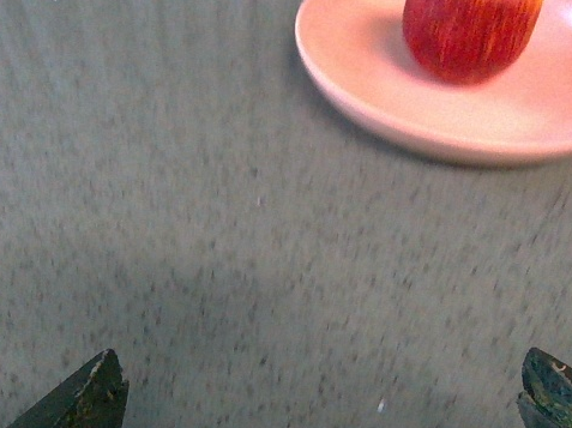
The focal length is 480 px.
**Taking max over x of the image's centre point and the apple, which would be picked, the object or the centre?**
The object

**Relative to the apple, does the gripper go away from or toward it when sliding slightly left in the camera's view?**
Away from

